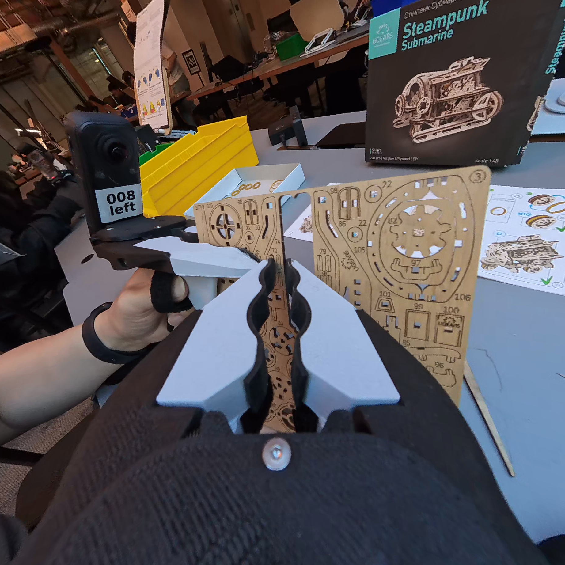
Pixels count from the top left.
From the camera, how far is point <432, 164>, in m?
Estimated at 0.346 metres.

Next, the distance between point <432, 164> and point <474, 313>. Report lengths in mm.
Around 240 millimetres, point to point.

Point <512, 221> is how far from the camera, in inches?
Looks like 9.9 inches.

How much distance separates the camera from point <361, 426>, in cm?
The camera is 6.0 centimetres from point <361, 426>.

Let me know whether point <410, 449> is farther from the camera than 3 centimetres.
Yes

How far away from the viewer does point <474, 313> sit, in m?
The camera is 0.211 metres from point <474, 313>.

